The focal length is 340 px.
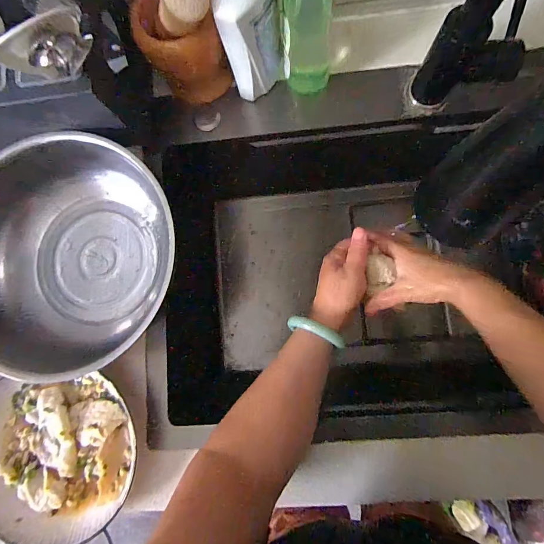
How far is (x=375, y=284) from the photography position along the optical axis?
1.319 ft

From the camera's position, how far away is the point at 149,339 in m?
0.418

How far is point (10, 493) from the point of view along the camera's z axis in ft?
1.281

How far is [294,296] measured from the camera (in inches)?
24.32

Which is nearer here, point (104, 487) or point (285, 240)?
point (104, 487)

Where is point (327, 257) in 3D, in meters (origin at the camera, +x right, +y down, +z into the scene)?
(0.070, -0.019, 0.416)

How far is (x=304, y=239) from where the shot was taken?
0.615 m

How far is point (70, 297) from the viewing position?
0.421 metres

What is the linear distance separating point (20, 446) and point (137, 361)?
157 mm

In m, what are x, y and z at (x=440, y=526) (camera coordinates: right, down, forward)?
(0.163, 0.244, 0.341)

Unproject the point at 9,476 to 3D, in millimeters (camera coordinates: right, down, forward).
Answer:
(-289, 224, 391)

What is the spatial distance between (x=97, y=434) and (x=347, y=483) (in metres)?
0.281

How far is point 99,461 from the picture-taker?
0.382 meters

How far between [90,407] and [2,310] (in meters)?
0.146

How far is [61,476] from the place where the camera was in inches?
15.35

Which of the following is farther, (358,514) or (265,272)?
(265,272)

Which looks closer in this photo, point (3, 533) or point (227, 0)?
point (227, 0)

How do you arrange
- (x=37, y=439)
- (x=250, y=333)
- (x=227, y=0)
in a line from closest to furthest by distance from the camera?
1. (x=227, y=0)
2. (x=37, y=439)
3. (x=250, y=333)

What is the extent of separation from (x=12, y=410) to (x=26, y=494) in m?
0.090

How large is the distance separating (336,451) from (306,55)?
443 millimetres

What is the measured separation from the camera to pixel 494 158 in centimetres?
43.5

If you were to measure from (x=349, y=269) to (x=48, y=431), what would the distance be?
0.387 meters

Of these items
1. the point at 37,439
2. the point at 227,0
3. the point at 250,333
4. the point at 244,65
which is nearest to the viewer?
the point at 227,0
